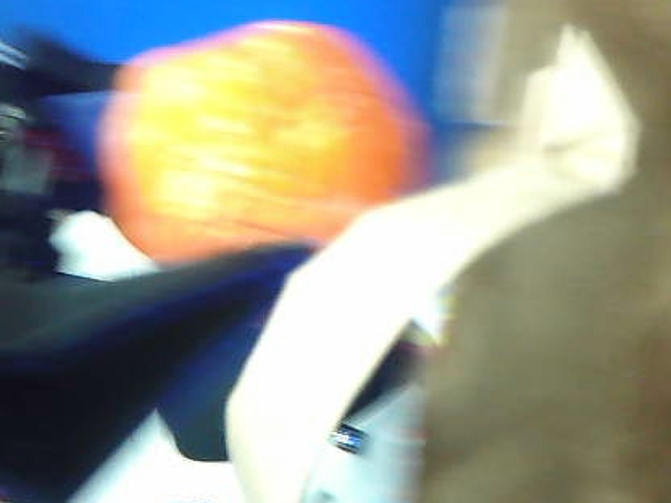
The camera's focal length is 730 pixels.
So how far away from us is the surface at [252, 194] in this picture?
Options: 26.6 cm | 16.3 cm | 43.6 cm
16.3 cm
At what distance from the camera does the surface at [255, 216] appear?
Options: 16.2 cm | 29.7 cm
16.2 cm
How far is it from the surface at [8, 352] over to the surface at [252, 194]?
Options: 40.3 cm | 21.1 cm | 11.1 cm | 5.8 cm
5.8 cm
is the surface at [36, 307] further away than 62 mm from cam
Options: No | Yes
Yes
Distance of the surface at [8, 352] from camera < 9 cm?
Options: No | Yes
No
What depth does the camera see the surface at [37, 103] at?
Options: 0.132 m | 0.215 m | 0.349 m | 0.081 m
0.215 m
